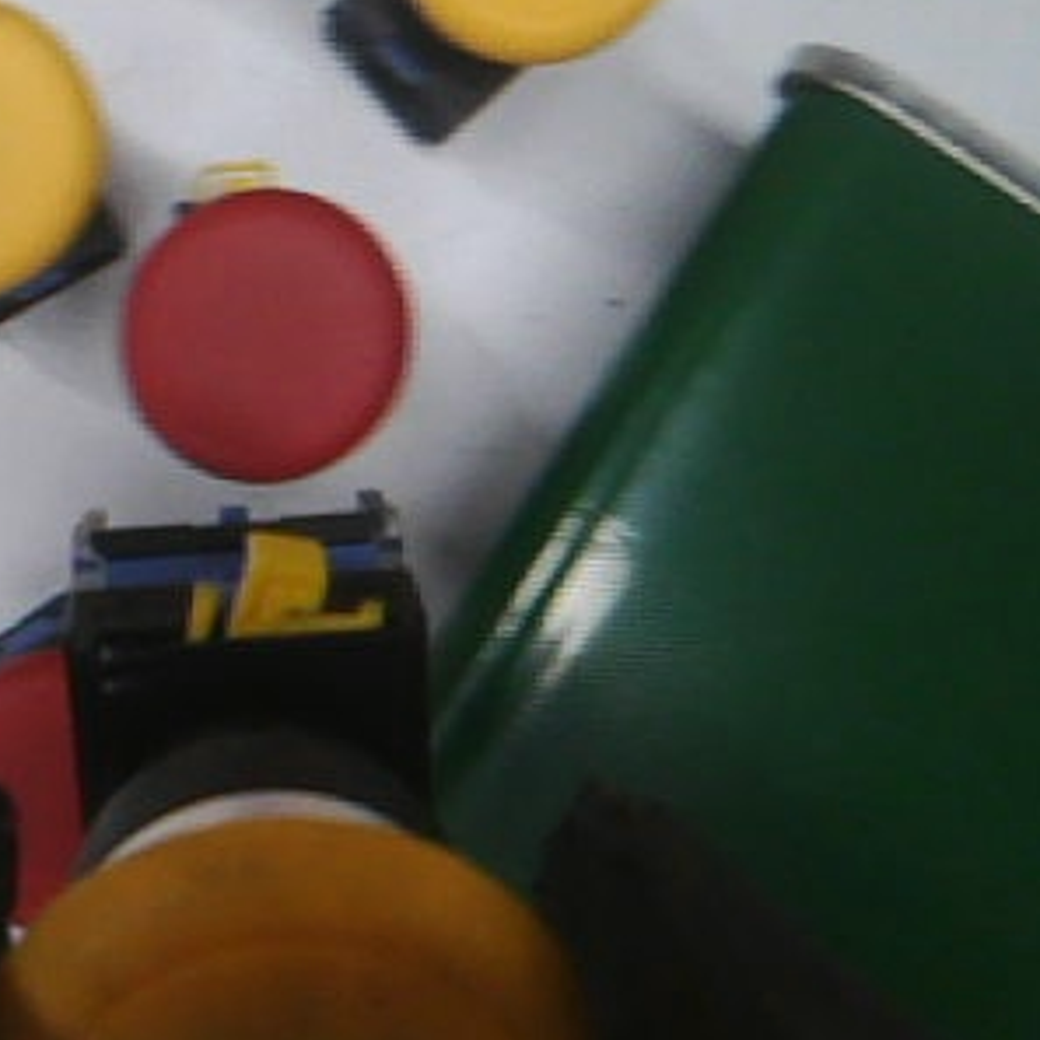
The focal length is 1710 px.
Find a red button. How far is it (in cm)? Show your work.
Pixel: (267, 316)
Opposite edges: (267, 190), (267, 481)
Size in the image = 481 − 190 = 291 px
Actual size ≈ 3.7 cm
Depth = focal length × actual size ÷ size in the image = 1710 × 3.7 ÷ 291 = 21.7 cm
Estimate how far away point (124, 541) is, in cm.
15.8
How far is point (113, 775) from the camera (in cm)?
14.7
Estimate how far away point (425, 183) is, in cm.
29.6
